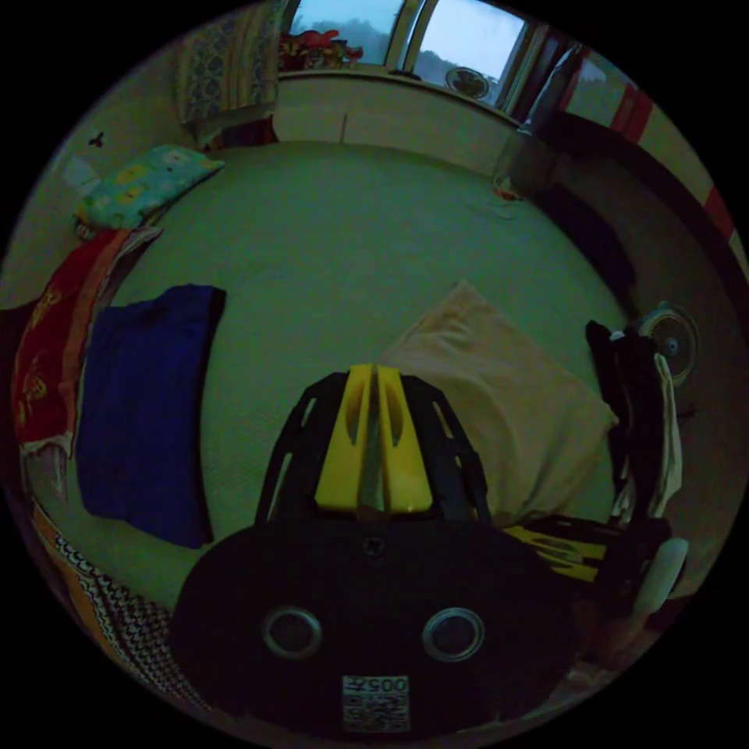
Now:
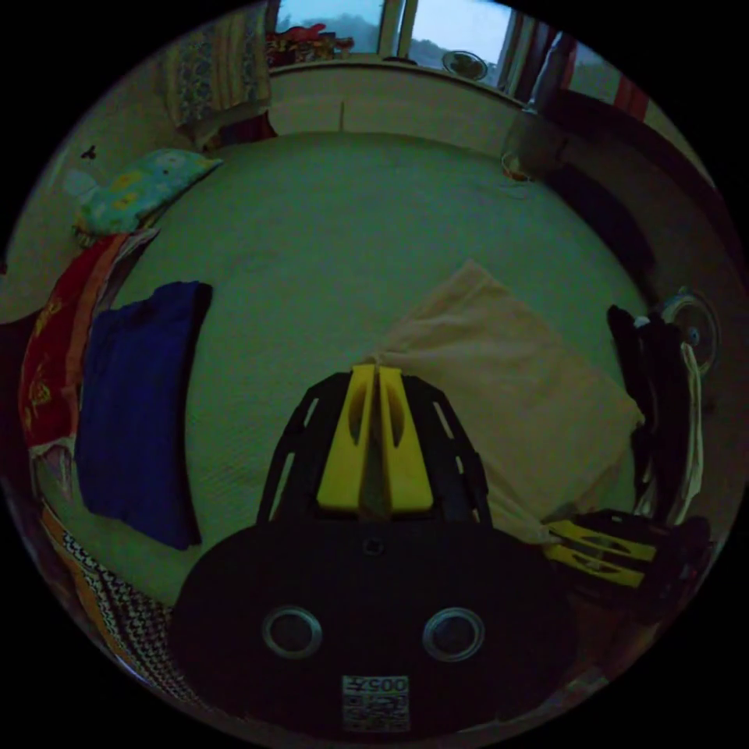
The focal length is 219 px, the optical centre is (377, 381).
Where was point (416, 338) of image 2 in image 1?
[416, 351]
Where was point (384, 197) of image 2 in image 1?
[384, 215]
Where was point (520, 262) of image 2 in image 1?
[508, 282]
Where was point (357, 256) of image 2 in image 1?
[362, 273]
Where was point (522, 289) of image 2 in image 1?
[508, 307]
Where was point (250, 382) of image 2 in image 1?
[265, 387]
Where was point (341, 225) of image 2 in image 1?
[346, 243]
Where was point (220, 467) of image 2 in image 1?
[235, 468]
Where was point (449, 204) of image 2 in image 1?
[444, 224]
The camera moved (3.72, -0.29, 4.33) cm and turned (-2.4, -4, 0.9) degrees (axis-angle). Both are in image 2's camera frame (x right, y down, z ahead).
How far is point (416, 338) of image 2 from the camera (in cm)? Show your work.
In image 1: (416, 351)
Lens distortion: small
Corrected for the turn = (416, 351) rotated by (2.4, 4, -0.9) degrees = (432, 340)
Shift in x = 432 − 416 = 16 px
Pixels from centre = 432 − 377 = 55 px
Depth = (focal length × move right − pixels from centre × move ahead) ÷ shift = (219 × 3.72 − 55 × 4.33) ÷ 16 = (814.68 − 238.15) ÷ 16 = 576.53 ÷ 16 = 36.0 cm
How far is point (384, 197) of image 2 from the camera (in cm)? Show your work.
In image 1: (384, 215)
Lens distortion: too large to triangulate
Depth by eye ≈ 54.6 cm
